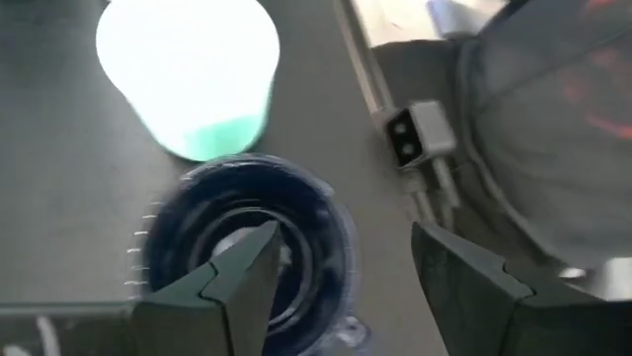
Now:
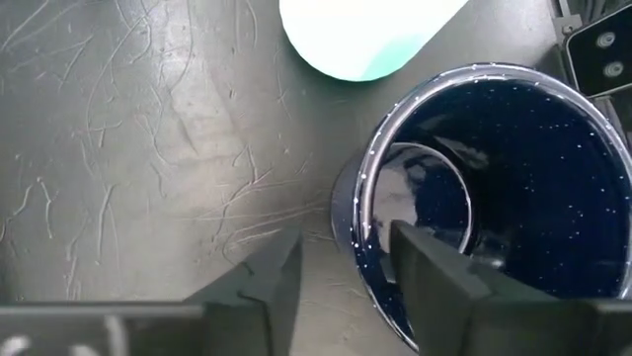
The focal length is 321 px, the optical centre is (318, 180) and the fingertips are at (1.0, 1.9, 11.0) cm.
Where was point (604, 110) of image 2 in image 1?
[411, 177]
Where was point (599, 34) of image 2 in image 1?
[395, 124]
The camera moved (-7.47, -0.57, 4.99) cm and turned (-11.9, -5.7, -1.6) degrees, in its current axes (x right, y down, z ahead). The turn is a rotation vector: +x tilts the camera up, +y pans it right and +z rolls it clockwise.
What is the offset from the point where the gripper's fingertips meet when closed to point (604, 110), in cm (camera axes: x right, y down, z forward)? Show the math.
Match in image 1: (411, 177)
Lens distortion: small
Corrected for the turn = (411, 177) rotated by (11.9, 5.7, 1.6) degrees = (451, 111)
Disparity in x = 451 − 604 = -153 px
Pixels from centre = 451 − 318 = 133 px
Depth = (focal length × move right − pixels from centre × move ahead) ÷ disparity = (321 × (-7.47) − 133 × 4.99) ÷ (-153) = (-2397.87 − 663.67) ÷ (-153) = -3061.54 ÷ (-153) = 20.0 cm
Right of the camera ≈ 18.1 cm
Down from the camera ≈ -4.5 cm
From the fingertips = (right, down, depth) − fingertips = (18.1, -4.5, 20.0) − (1.0, 1.9, 11.0) = (17.1, -6.4, 9.0) cm
Between the fingers? no
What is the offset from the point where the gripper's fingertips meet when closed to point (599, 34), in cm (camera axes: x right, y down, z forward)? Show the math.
Match in image 1: (395, 124)
Lens distortion: small
Corrected for the turn = (395, 124) rotated by (11.9, 5.7, 1.6) degrees = (438, 52)
Disparity in x = 438 − 599 = -161 px
Pixels from centre = 438 − 318 = 120 px
Depth = (focal length × move right − pixels from centre × move ahead) ÷ disparity = (321 × (-7.47) − 120 × 4.99) ÷ (-161) = (-2397.87 − 598.8) ÷ (-161) = -2996.67 ÷ (-161) = 18.6 cm
Right of the camera ≈ 16.5 cm
Down from the camera ≈ -8.6 cm
From the fingertips = (right, down, depth) − fingertips = (16.5, -8.6, 18.6) − (1.0, 1.9, 11.0) = (15.5, -10.5, 7.6) cm
Between the fingers? no
